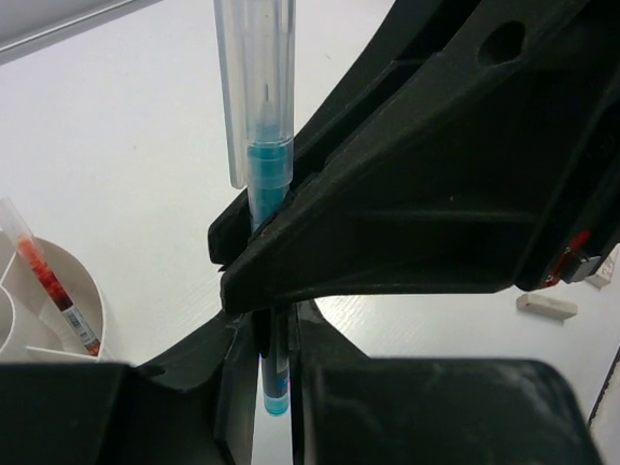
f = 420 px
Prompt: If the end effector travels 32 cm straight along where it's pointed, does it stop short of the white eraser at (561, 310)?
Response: No

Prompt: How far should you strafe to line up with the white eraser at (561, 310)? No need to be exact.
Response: Right: 28 cm

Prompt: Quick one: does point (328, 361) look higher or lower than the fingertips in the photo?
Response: Lower

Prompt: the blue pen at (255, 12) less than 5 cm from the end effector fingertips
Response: No

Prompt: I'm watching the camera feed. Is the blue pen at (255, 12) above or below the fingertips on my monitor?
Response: Above

